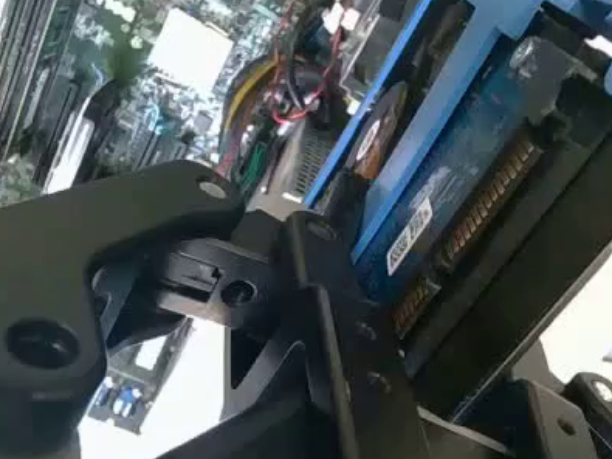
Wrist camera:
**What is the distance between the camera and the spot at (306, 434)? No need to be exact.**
Approximately 0.08 m

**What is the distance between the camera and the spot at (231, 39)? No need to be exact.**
Approximately 0.43 m

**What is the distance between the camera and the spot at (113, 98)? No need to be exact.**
Approximately 0.42 m

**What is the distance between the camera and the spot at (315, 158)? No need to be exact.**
Approximately 0.37 m

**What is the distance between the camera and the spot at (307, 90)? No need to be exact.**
Approximately 0.38 m

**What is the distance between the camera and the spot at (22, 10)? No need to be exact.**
Approximately 0.42 m

